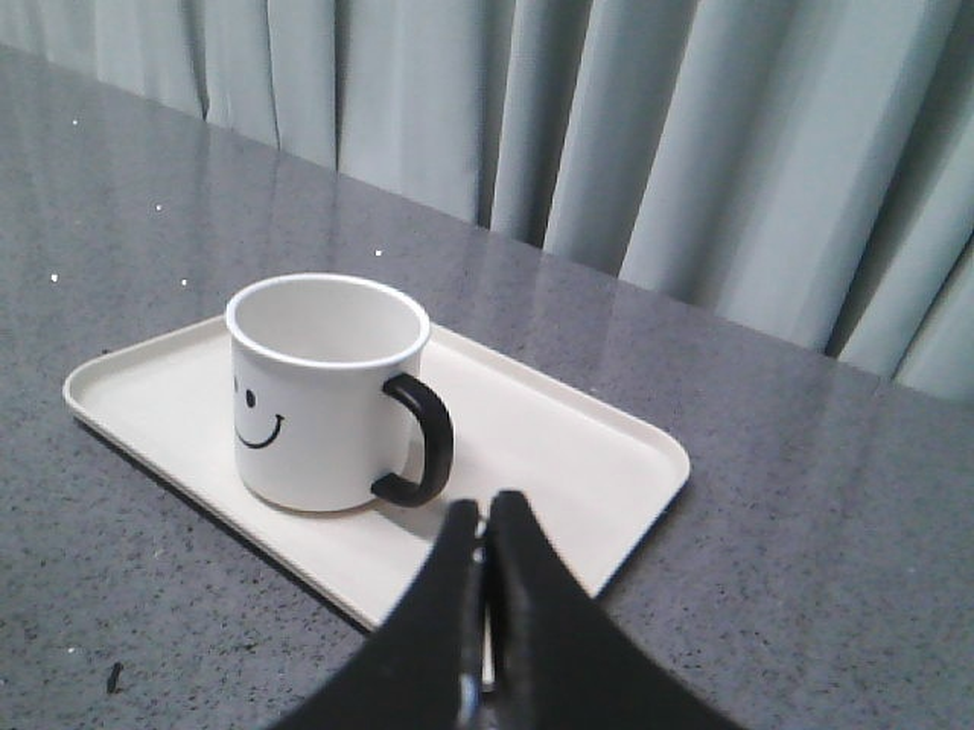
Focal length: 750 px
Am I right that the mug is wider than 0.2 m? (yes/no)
No.
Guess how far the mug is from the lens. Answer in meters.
0.399 m.
